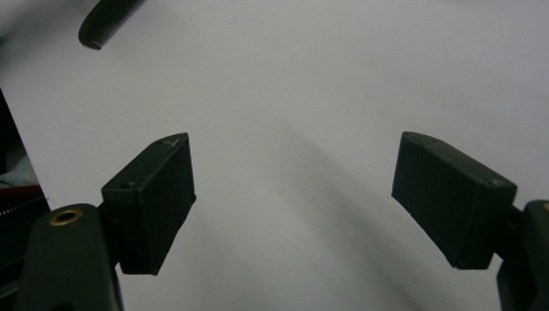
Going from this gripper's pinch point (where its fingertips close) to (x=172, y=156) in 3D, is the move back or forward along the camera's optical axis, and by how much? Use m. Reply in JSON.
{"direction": "back", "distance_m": 0.026}

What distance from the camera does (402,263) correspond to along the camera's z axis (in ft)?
0.421

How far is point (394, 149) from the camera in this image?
0.507ft

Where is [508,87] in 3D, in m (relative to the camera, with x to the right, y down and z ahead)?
(0.129, -0.038, 0.154)

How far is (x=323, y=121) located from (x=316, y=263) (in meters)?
0.084

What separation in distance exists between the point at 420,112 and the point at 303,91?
7.2 centimetres

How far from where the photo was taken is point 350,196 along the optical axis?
0.490 feet

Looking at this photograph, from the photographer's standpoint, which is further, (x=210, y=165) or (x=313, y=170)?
(x=210, y=165)

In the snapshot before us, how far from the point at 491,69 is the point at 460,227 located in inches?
5.25

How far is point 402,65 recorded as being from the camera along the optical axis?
7.02 inches

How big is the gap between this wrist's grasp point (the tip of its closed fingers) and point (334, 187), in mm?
49

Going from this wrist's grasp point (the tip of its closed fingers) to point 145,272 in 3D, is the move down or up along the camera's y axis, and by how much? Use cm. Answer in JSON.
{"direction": "down", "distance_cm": 2.3}

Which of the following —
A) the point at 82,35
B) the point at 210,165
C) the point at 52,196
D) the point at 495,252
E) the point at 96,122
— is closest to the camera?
the point at 495,252

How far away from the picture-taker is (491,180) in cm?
7.0

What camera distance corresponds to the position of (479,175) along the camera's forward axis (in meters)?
0.073

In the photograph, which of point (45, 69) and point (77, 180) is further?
point (45, 69)

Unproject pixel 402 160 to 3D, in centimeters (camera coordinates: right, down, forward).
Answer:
(4.7, 0.1, 10.1)

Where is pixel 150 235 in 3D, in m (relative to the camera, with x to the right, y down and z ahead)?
(-0.032, 0.020, 0.073)

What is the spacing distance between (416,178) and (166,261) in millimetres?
138

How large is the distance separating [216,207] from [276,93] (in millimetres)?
86

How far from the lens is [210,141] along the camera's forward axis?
19.1 centimetres

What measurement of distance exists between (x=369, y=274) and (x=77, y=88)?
291 millimetres

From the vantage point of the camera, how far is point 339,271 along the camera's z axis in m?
0.134

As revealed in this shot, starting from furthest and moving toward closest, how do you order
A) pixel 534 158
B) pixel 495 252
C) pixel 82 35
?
1. pixel 82 35
2. pixel 534 158
3. pixel 495 252

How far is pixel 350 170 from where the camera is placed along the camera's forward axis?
156mm

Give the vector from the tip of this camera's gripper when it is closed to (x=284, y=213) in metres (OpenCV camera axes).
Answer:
(-0.003, 0.023, 0.042)

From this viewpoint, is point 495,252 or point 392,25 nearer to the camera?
point 495,252
